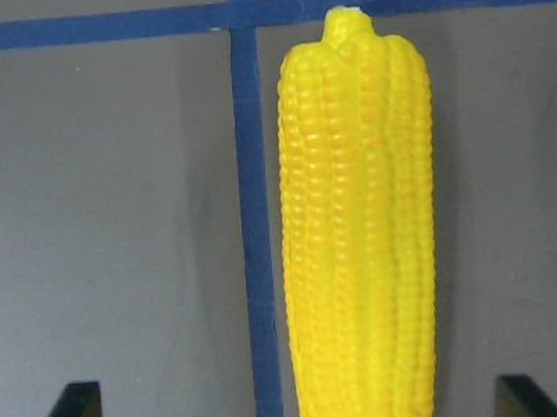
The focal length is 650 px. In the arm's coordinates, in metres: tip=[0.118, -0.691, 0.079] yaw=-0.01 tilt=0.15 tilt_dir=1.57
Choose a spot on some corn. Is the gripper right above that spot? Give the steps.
Corn: pixel (354, 242)
Spot straight below the gripper: (285, 349)
Offset right in the image ~ 0.021 m
Offset up in the image ~ 0.034 m
Image right, in the arm's axes = (cos(yaw), sin(yaw)) = (cos(-0.01), sin(-0.01)) = (1.000, -0.010)
Image up, in the arm's axes = (-sin(yaw), cos(yaw)) = (0.010, 1.000)
Move = offset right * image right + offset up * image up = 0.021 * (1.000, -0.010) + 0.034 * (0.010, 1.000) = (0.021, 0.034) m
Target = tip + move = (0.118, -0.691) + (0.021, 0.034) = (0.139, -0.657) m
Length of the move = sqrt(0.021**2 + 0.034**2) = 0.040 m
Lined up (within 0.02 m)? 0.040 >= 0.02, so no
